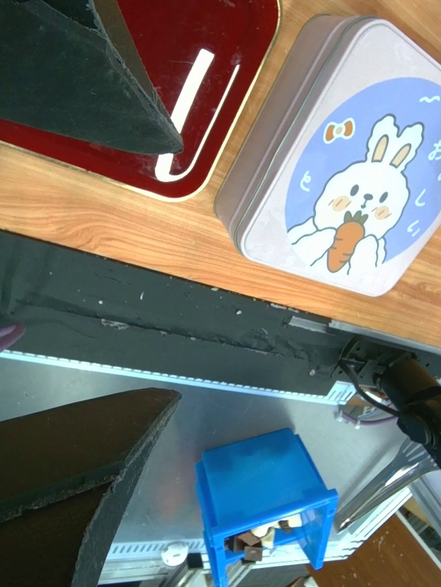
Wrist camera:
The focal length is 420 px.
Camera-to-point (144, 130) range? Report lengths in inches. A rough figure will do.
Somewhere near 5 inches.

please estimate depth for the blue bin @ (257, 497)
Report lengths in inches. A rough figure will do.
20 inches from the camera.

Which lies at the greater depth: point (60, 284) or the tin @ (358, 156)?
Point (60, 284) sits farther back.

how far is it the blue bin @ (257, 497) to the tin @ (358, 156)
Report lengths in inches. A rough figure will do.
Roughly 16 inches in a straight line.

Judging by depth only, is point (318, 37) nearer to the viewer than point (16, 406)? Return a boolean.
true

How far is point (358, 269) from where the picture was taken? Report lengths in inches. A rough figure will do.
I'd say 14 inches.

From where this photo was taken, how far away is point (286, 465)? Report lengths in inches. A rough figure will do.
Looks like 21 inches.

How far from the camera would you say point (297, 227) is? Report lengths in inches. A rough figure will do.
Point (297, 227) sits about 12 inches away.

